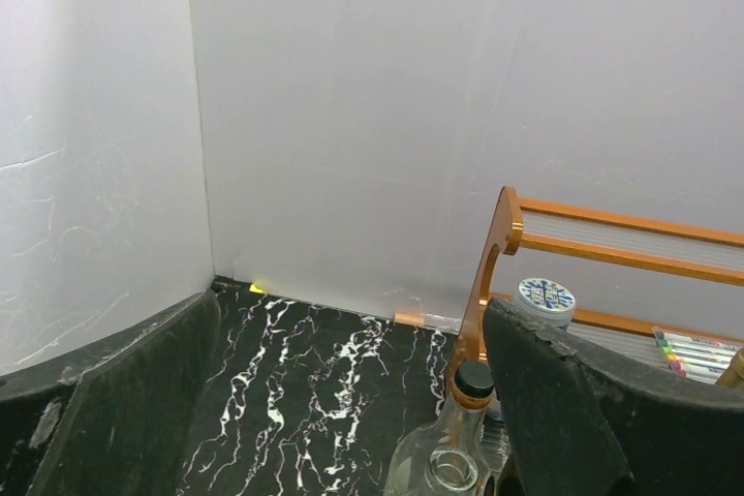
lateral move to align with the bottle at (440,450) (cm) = 5.3 right
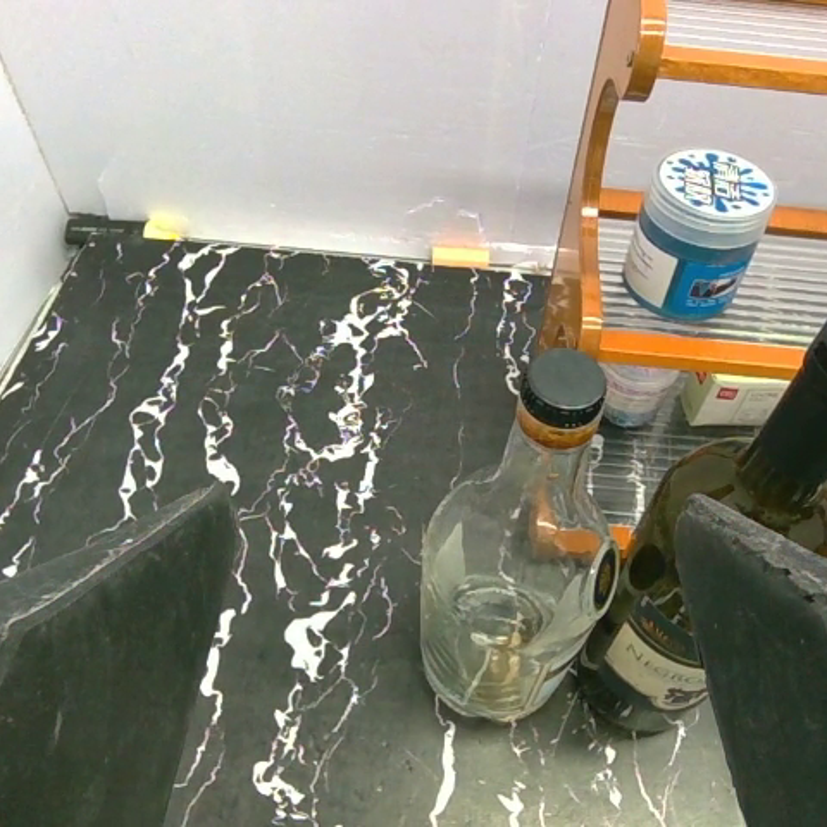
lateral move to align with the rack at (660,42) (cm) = 8.4 right
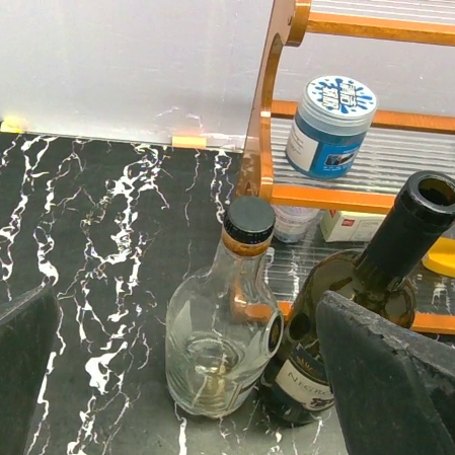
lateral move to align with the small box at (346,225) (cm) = 18.2 right
